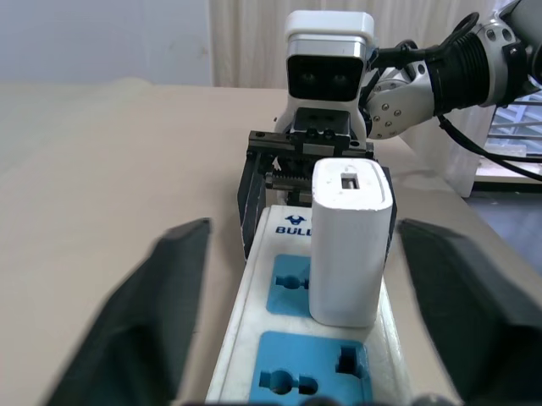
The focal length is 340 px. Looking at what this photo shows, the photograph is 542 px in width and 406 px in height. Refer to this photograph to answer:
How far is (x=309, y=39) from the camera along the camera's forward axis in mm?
169

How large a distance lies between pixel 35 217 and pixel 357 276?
0.703ft

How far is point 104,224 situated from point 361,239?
17.7cm

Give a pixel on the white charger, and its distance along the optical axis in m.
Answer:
(351,245), 0.101 m

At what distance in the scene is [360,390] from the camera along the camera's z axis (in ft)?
0.314

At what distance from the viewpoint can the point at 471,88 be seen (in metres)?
0.255

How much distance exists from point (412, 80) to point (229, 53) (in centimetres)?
96.1

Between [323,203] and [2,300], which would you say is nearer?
[323,203]

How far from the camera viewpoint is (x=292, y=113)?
21.8cm

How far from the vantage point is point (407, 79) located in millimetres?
258

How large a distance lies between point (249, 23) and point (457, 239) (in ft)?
3.736

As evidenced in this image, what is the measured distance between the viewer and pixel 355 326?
11.4 centimetres

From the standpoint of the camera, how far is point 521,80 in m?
0.246

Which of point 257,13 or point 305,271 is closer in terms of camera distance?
point 305,271

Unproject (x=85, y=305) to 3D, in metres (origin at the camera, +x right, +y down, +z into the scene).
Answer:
(-0.090, 0.049, 0.159)

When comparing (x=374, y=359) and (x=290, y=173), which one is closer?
(x=374, y=359)

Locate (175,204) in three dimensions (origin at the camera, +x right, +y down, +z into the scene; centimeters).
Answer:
(-7.0, -0.1, 24.3)

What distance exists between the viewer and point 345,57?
165 mm
